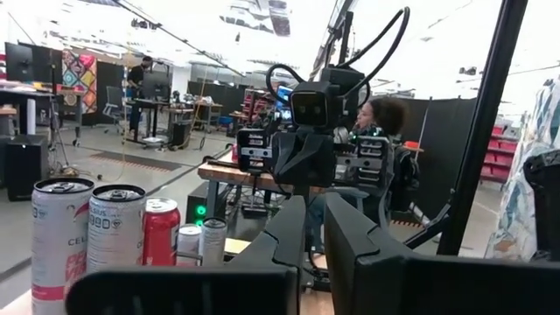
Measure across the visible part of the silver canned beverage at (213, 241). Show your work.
True span ≈ 5.4 cm
Opposite edges: (199, 240), (225, 243)
Span in the image = √((225 − 199)² + (243 − 240)²) = 26 px
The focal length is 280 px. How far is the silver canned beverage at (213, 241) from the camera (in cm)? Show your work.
Distance from the camera = focal length × true span ÷ span in the image = 280 × 5.4 ÷ 26 = 58.2 cm
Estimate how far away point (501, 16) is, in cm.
57.8
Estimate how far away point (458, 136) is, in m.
3.249
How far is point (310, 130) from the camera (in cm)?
34.9
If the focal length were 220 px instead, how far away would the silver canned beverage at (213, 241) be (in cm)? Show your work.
Distance from the camera = focal length × true span ÷ span in the image = 220 × 5.4 ÷ 26 = 45.7 cm
